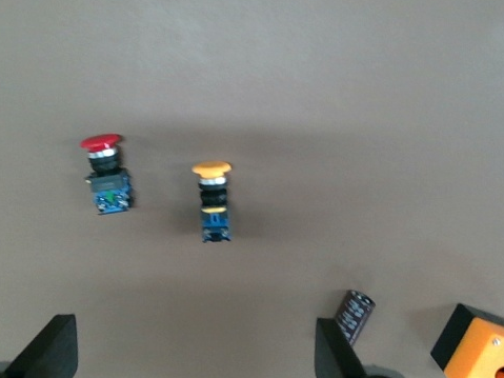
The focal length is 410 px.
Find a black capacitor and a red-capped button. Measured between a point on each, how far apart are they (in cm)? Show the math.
Black capacitor: pixel (356, 316), depth ≈ 45.1 cm
Red-capped button: pixel (104, 172), depth ≈ 41.5 cm
Gap in the image plane ≈ 31.2 cm
Depth gap = 45.1 - 41.5 = 3.6 cm
Distance = √(gap in the image plane² + depth gap²) = √(31.2² + 3.6²) = 31.4 cm
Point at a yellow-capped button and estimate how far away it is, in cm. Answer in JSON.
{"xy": [213, 200], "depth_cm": 41.7}
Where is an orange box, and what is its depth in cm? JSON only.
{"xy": [492, 362], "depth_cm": 42.6}
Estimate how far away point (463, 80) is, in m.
0.42
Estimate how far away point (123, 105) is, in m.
0.42
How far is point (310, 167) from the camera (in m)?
0.44
